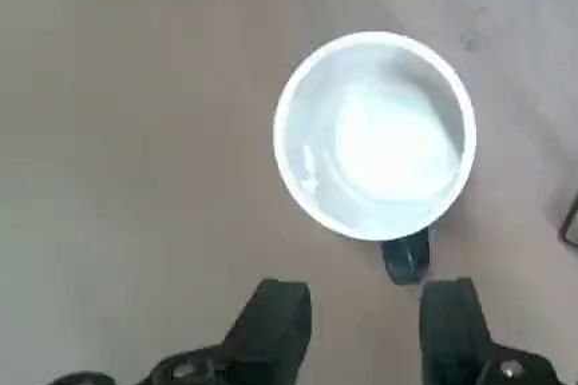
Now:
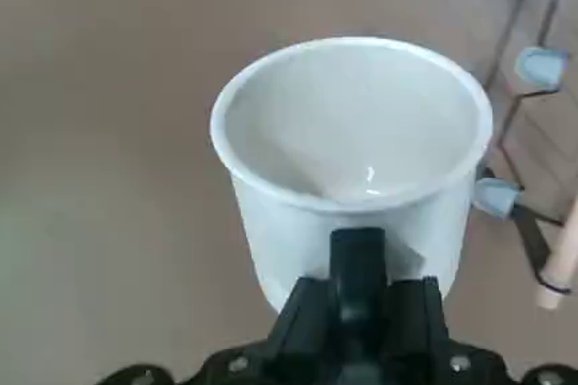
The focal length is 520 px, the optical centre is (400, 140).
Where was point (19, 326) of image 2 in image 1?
out of view
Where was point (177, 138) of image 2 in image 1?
[174, 139]
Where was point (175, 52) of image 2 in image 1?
[189, 22]
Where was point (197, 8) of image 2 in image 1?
out of view
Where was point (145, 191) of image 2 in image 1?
[119, 210]
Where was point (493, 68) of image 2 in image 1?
out of view
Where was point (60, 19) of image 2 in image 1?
out of view
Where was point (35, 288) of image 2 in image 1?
out of view
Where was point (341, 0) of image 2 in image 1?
out of view
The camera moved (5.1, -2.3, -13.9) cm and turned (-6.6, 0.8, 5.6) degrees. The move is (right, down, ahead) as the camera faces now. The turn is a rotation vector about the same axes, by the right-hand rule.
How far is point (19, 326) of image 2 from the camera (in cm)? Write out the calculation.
In image 1: out of view, so can't triangulate
Estimated depth ≈ 54.3 cm
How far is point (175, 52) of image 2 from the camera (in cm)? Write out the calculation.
In image 1: (189, 22)
Lens distortion: small
With the camera's turn undone = (189, 22) rotated by (6.6, -0.8, -5.6) degrees = (160, -21)
Shift in y = -21 − 52 = -73 px
Pixels from centre = -21 − 140 = -161 px
Depth = (focal length × move down − pixels from centre × move ahead) / shift = (520 × (-2.3) − (-161) × (-13.9)) / (-73) = (-1196 − 2237.9) / (-73) = -3433.9 / (-73) = 47.0 cm
